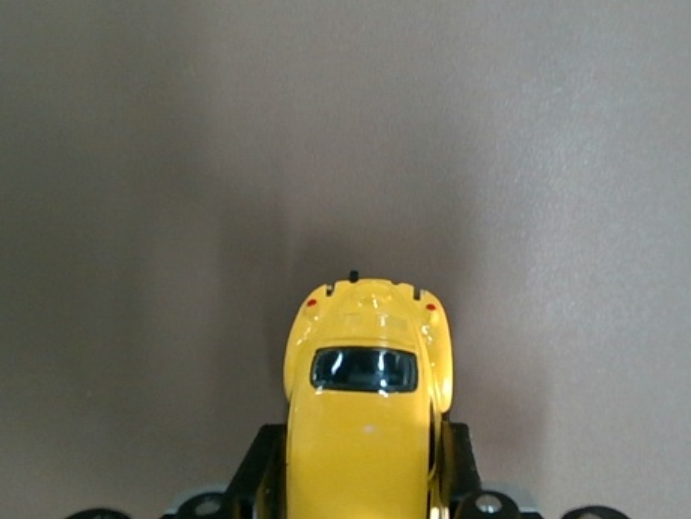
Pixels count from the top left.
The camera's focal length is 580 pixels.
dist point (282,146) to the car at (364,410) = 0.08 m.
dist point (32,228) to point (366,237) = 0.10 m.
dist point (150,158) to point (481,146) = 0.10 m.
